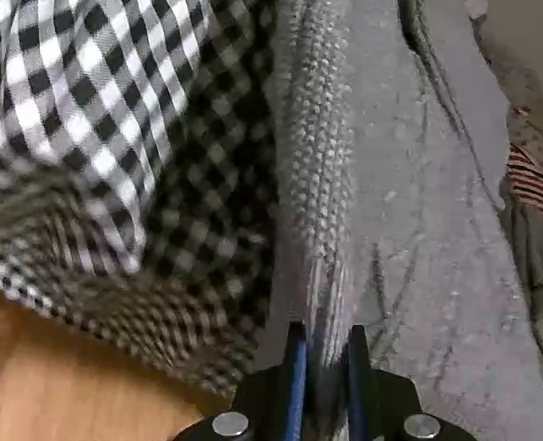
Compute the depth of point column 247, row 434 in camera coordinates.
77 mm
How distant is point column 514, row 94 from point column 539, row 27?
384 mm
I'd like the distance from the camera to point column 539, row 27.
1335 mm
